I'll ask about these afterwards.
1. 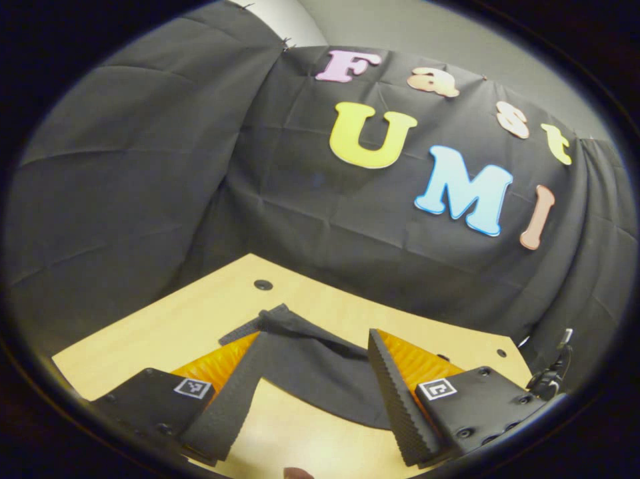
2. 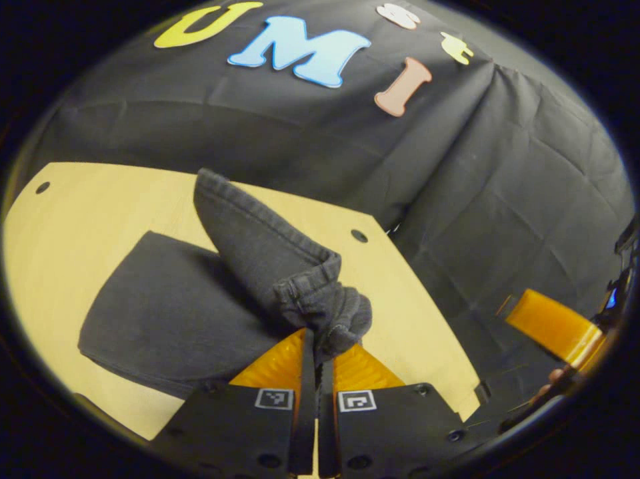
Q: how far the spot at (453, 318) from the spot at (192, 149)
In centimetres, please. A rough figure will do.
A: 88
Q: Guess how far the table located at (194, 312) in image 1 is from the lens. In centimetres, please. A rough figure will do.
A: 42
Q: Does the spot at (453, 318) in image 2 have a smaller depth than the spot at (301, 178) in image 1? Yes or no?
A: Yes
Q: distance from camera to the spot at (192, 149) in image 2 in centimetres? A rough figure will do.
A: 43
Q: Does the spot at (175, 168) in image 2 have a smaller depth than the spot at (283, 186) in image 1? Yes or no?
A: Yes
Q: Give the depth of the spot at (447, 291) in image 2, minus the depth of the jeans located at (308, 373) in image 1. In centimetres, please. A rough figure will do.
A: 16
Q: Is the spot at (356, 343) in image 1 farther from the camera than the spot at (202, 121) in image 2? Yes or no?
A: Yes
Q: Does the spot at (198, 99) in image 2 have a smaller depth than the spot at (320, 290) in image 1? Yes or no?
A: Yes
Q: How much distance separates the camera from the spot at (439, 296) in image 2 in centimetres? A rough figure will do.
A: 52
